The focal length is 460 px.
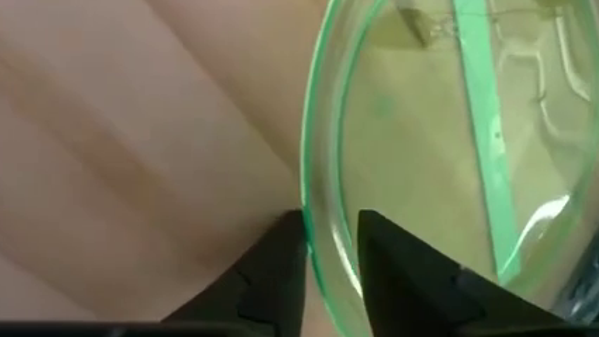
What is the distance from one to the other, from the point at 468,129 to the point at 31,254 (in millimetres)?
126

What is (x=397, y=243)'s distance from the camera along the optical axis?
3.42 inches

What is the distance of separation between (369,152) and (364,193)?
11 millimetres

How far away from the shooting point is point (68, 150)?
92 millimetres

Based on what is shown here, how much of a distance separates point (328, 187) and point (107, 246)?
0.056m

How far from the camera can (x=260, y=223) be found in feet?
0.382

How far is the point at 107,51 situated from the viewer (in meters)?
0.092

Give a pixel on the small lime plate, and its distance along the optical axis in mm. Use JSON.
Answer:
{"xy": [478, 104], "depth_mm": 148}

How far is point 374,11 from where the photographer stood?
12.0cm

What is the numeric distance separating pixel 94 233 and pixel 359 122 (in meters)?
0.071

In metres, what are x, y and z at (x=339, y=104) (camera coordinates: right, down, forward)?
(0.011, -0.017, 0.120)

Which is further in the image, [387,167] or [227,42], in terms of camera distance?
[387,167]

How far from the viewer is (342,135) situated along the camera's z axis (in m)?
0.121

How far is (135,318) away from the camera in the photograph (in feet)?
0.342

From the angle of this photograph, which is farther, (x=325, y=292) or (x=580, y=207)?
(x=580, y=207)

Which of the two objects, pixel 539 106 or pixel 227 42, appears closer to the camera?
pixel 227 42

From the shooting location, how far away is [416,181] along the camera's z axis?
13.8 cm

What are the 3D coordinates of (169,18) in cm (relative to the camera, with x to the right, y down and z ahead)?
(-2.8, -3.3, 9.7)
